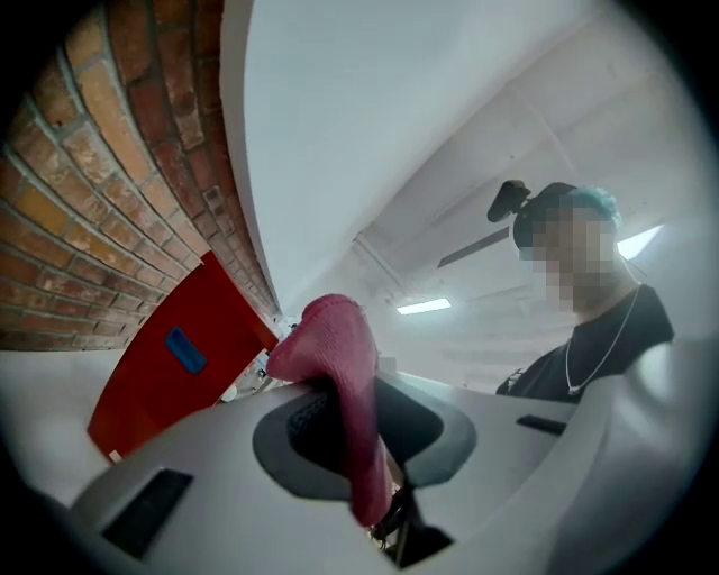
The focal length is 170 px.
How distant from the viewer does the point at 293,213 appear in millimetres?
533

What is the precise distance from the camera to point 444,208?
5.484 ft

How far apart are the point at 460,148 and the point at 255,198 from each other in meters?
1.79

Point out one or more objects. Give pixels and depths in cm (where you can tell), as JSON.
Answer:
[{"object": "red fire extinguisher box", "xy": [158, 376]}, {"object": "pink cloth", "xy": [335, 338], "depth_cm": 9.5}, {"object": "person", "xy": [612, 338]}]

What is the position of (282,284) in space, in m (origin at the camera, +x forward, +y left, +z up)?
(1.232, 0.569, 0.035)

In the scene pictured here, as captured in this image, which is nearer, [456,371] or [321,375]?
[321,375]

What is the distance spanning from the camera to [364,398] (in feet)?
0.29

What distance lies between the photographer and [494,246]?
1316 millimetres

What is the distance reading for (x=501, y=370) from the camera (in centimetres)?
299.2

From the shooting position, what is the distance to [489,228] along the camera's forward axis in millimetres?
1570

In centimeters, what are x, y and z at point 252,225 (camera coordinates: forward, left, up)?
(45.7, 32.4, 20.0)

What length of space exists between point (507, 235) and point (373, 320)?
3169mm

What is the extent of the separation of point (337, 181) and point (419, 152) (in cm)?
86.9

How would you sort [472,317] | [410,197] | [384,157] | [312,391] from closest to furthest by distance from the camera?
1. [312,391]
2. [384,157]
3. [410,197]
4. [472,317]

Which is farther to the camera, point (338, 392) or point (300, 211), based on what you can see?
point (300, 211)

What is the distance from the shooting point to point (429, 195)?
1.68 metres

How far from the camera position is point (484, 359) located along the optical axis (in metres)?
3.19

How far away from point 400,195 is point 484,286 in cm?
150.6
